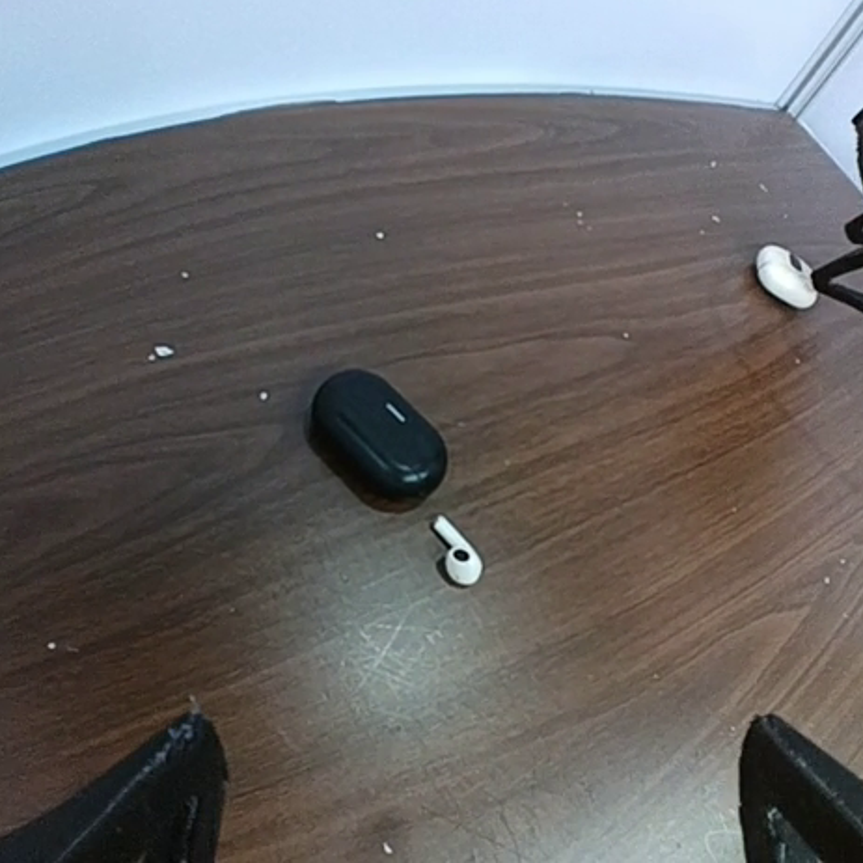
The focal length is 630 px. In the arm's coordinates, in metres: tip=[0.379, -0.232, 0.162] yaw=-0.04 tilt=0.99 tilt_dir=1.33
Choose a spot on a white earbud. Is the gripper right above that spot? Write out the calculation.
White earbud: pixel (465, 565)
Where the gripper would land: (368, 762)
Error right in the image ≈ 0.035 m
Error up in the image ≈ 0.082 m
Image right, in the arm's axes = (cos(yaw), sin(yaw)) = (cos(-0.04), sin(-0.04)) = (0.999, -0.040)
Image up, in the arm's axes = (-sin(yaw), cos(yaw)) = (0.040, 0.999)
Move = error right × image right + error up × image up = 0.035 × (0.999, -0.040) + 0.082 × (0.040, 0.999) = (0.038, 0.081) m
New position = tip + move = (0.379, -0.232) + (0.038, 0.081) = (0.417, -0.151) m
Distance to move = √(0.038² + 0.081²) = 0.089 m
Lined up (within 0.02 m)? 0.089 ≥ 0.02, so no
